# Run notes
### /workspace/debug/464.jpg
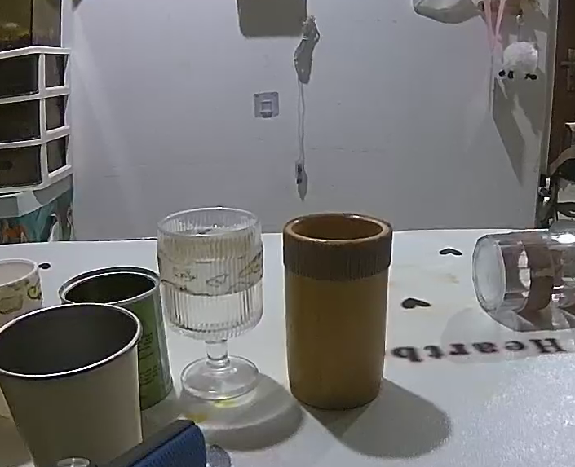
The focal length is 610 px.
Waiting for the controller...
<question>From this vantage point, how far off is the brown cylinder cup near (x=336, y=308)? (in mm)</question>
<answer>385 mm</answer>
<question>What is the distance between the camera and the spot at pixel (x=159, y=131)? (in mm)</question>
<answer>1367 mm</answer>
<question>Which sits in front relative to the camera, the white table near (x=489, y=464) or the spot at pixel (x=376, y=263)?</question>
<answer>the white table near (x=489, y=464)</answer>
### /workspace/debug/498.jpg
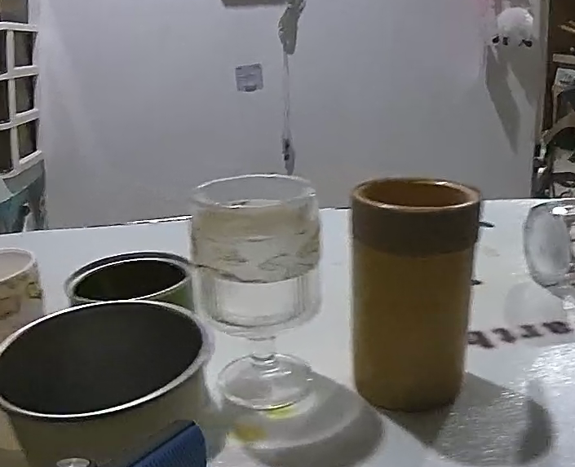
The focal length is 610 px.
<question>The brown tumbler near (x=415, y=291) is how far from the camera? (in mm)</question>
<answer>311 mm</answer>
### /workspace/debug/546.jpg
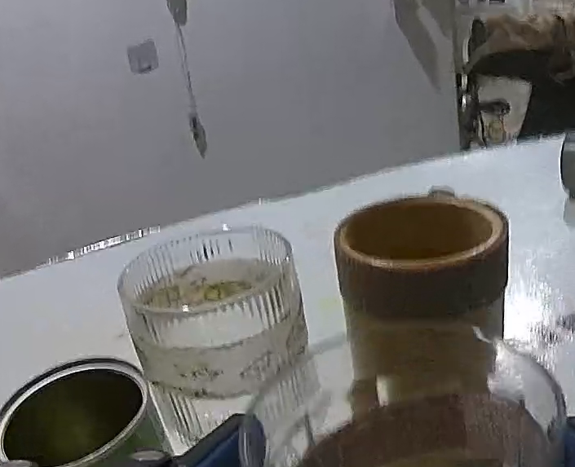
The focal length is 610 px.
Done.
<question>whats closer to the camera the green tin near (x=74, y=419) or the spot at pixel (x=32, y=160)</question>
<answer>the green tin near (x=74, y=419)</answer>
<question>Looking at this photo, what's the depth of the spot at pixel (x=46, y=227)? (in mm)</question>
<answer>1177 mm</answer>
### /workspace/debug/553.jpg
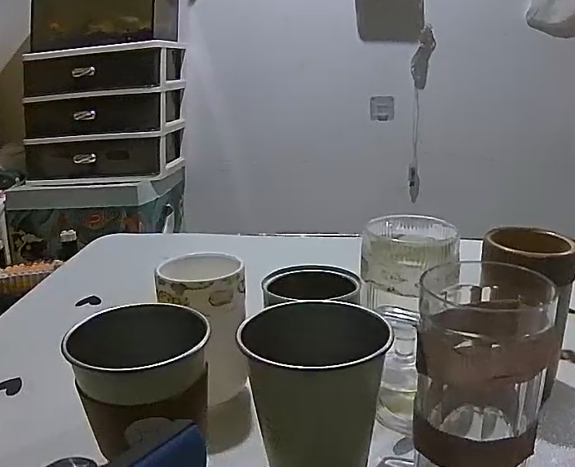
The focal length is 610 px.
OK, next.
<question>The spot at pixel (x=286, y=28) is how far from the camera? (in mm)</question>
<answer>1340 mm</answer>
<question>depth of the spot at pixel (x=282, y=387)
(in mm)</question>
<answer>294 mm</answer>
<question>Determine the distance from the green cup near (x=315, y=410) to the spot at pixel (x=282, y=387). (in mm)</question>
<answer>20 mm</answer>
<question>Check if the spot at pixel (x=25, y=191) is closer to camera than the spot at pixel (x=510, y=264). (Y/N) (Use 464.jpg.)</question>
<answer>N</answer>
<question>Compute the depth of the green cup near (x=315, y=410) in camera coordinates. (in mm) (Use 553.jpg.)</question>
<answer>295 mm</answer>
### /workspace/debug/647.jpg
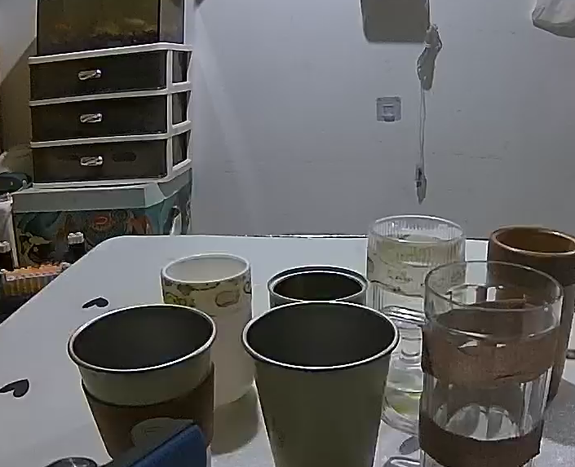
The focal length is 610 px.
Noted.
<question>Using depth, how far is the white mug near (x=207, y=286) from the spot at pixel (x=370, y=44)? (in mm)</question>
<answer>1058 mm</answer>
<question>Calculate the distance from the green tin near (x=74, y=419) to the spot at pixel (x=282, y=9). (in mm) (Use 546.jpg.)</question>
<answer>1035 mm</answer>
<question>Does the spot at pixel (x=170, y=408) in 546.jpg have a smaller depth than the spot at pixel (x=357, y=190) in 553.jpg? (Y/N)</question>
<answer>Y</answer>
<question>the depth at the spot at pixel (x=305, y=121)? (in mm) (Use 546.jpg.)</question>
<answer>1241 mm</answer>
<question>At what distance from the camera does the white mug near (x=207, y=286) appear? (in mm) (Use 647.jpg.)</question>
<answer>404 mm</answer>
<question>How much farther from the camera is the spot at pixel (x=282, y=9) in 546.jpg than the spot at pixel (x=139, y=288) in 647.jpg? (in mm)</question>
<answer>469 mm</answer>
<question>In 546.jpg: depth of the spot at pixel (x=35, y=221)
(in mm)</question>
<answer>1168 mm</answer>
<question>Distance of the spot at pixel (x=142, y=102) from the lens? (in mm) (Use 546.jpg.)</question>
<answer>1148 mm</answer>
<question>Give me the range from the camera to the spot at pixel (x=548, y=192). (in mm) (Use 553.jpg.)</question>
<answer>1358 mm</answer>
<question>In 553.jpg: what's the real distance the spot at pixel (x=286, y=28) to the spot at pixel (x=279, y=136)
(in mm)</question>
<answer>251 mm</answer>
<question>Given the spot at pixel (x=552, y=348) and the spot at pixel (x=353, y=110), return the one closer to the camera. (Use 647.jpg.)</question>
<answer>the spot at pixel (x=552, y=348)</answer>
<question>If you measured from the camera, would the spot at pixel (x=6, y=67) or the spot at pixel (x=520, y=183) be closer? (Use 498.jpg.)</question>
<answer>the spot at pixel (x=6, y=67)</answer>
